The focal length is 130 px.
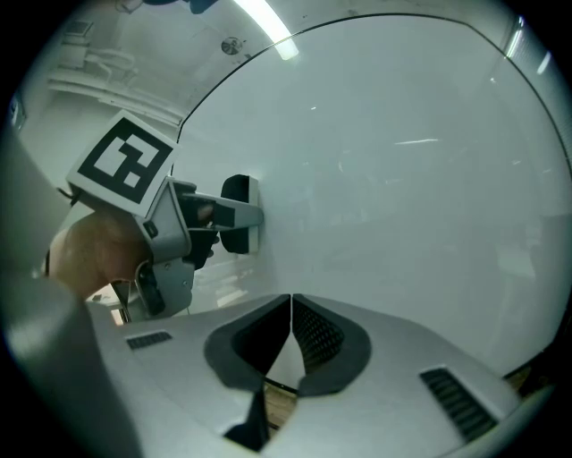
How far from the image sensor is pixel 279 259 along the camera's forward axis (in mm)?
171

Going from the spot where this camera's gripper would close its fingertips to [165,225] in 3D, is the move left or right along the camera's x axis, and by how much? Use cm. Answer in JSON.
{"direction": "left", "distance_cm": 8.1}

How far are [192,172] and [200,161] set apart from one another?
4.8 centimetres

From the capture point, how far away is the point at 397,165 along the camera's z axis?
0.351 ft

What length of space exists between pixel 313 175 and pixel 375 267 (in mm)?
121

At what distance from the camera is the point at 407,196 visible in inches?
4.07

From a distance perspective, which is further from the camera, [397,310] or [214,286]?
[214,286]

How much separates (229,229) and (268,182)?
85mm

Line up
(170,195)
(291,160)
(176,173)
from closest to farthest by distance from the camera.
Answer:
(170,195) → (291,160) → (176,173)

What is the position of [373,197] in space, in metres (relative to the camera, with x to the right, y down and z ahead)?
(0.085, -0.030, 0.120)

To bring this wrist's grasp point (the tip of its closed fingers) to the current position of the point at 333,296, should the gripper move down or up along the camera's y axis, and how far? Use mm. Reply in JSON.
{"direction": "down", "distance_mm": 24}

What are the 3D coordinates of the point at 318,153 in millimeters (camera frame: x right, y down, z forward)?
(37, -88, 147)

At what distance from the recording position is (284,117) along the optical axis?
17.0 centimetres

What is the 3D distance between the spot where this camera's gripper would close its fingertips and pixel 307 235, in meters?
0.070

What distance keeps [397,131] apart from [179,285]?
0.267 meters

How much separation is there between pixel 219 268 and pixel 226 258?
35mm

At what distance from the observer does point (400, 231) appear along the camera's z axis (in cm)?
10.7

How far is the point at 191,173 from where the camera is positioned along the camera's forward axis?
310 mm

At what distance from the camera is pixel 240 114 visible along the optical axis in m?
0.219

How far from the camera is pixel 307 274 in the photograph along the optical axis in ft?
0.502

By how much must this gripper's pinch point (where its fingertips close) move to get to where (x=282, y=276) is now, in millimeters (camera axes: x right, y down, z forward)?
(1, 11, 62)

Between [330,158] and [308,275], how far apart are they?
13.8cm

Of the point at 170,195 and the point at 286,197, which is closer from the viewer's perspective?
the point at 170,195

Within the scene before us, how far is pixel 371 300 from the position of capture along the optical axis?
0.118 meters

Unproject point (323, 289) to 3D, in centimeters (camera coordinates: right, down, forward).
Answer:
(4.1, 7.0, 14.3)

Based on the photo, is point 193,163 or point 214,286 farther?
point 193,163

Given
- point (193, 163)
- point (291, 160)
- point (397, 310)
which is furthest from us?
point (193, 163)
